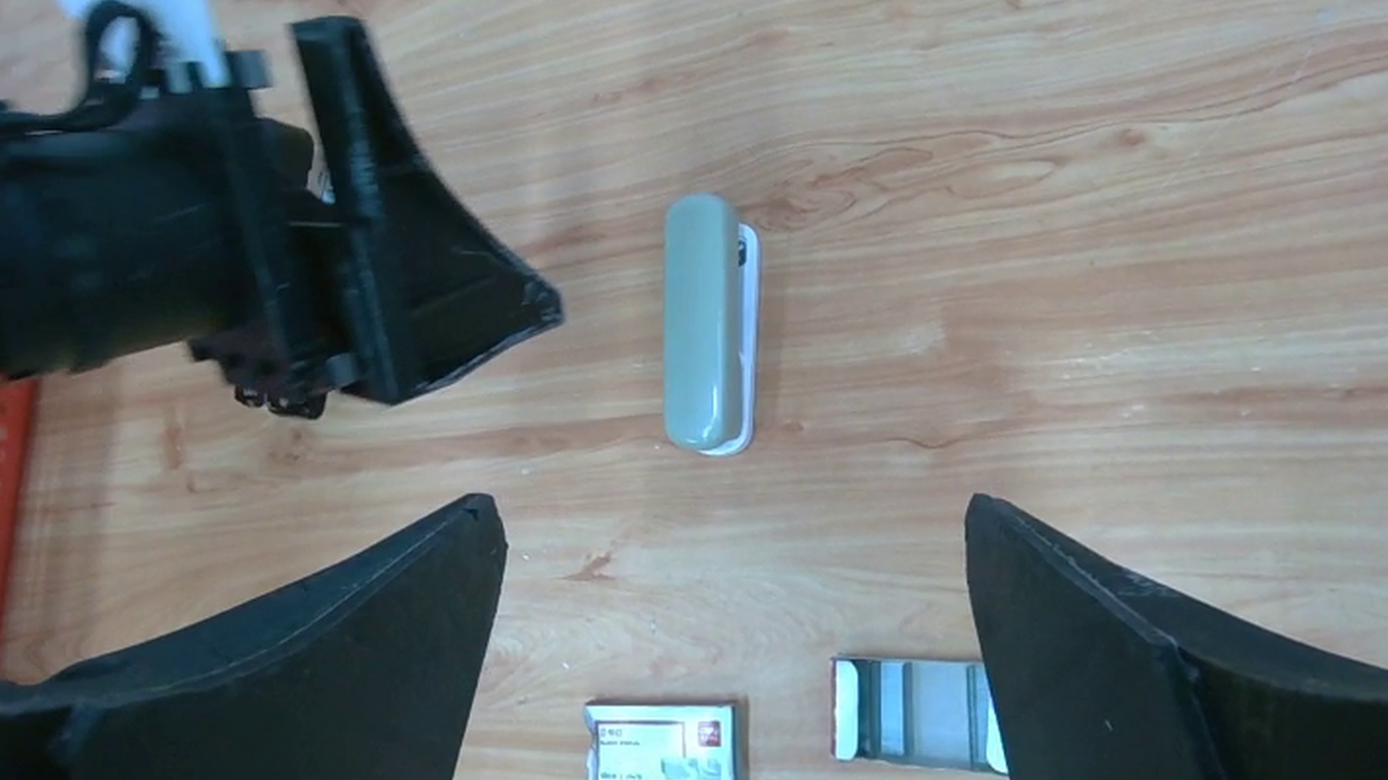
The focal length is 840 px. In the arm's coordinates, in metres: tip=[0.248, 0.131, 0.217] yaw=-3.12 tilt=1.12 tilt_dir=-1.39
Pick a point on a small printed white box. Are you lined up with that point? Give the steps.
Small printed white box: at (663, 761)
Where the gripper would land, going straight down: (884, 568)
Offset right in the picture ≈ -0.092 m
Offset up in the picture ≈ -0.077 m
Picture right, in the arm's axes = (cos(yaw), sin(yaw)) = (cos(-3.12), sin(-3.12)) = (-1.000, -0.022)
Picture up, in the arm's axes = (-sin(yaw), cos(yaw)) = (0.022, -1.000)
Move = offset right * picture right + offset up * picture up = -0.092 * (-1.000, -0.022) + (-0.077) * (0.022, -1.000) = (0.090, 0.079) m
Target = tip + move = (0.248, 0.131) + (0.090, 0.079) = (0.338, 0.210) m
Distance to move = sqrt(0.090^2 + 0.079^2) = 0.120 m
Lined up (within 0.02 m)? 0.120 >= 0.02, so no
